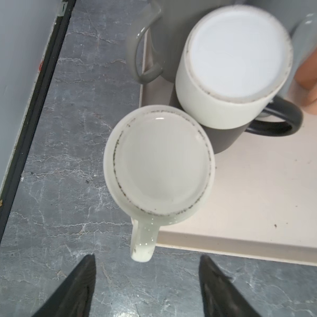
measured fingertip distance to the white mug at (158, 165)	57mm.
